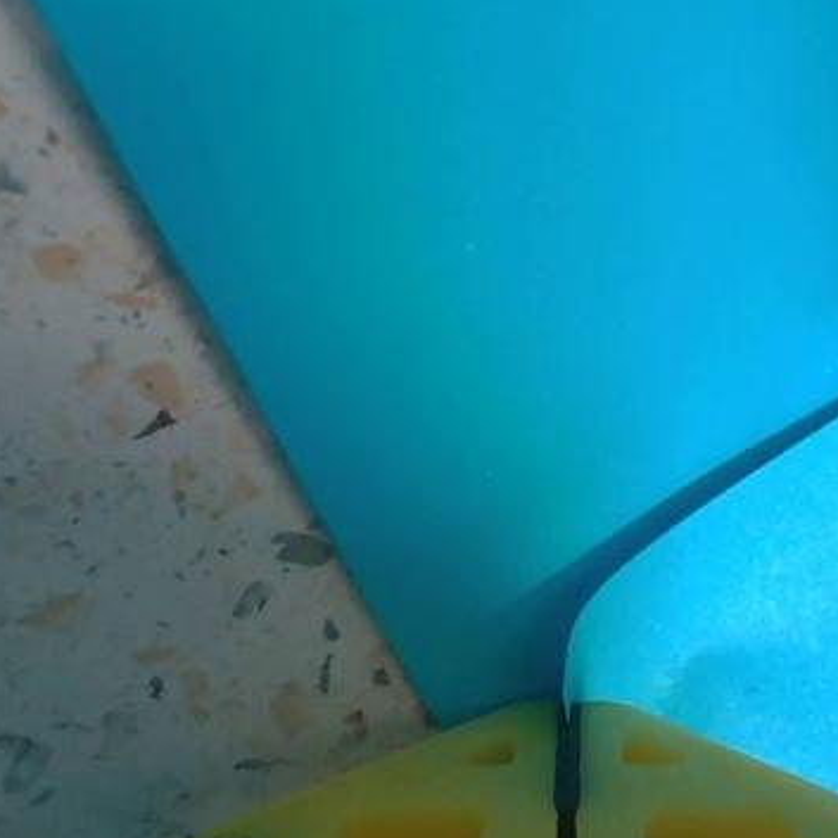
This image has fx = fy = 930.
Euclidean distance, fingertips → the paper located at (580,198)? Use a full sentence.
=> The Euclidean distance from the gripper fingertips to the paper located at (580,198) is 0.054 m.
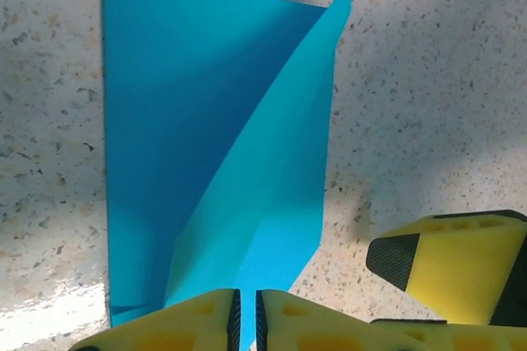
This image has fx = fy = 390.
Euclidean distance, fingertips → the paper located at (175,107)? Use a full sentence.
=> The Euclidean distance from the gripper fingertips to the paper located at (175,107) is 0.067 m.
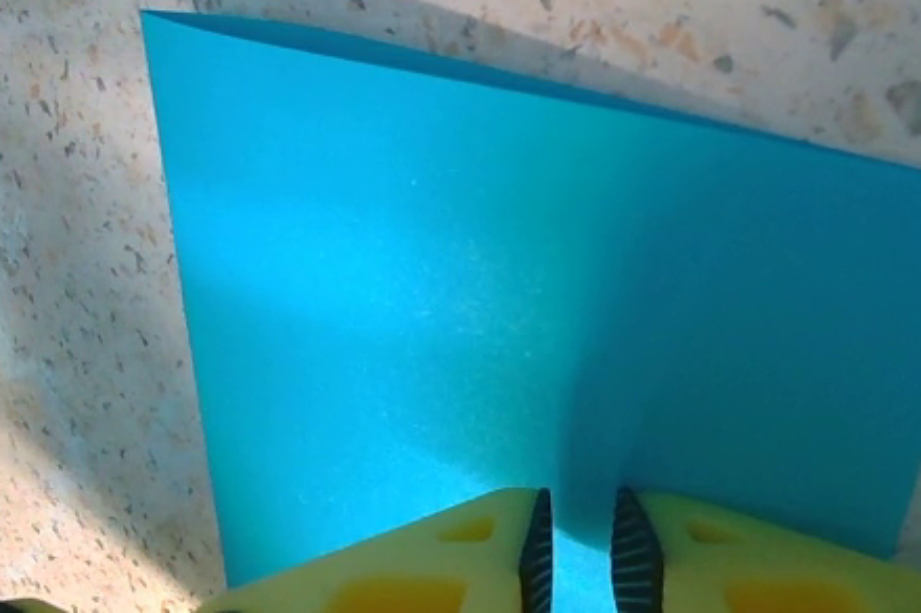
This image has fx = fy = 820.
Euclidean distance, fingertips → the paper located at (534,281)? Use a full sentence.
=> The Euclidean distance from the gripper fingertips to the paper located at (534,281) is 0.030 m.
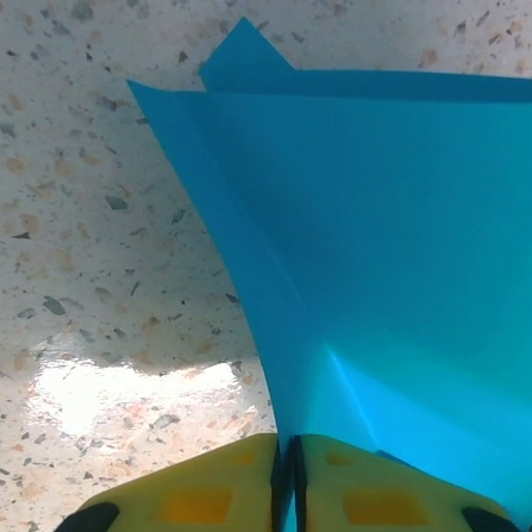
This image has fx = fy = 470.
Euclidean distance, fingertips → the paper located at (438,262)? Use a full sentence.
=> The Euclidean distance from the gripper fingertips to the paper located at (438,262) is 0.053 m.
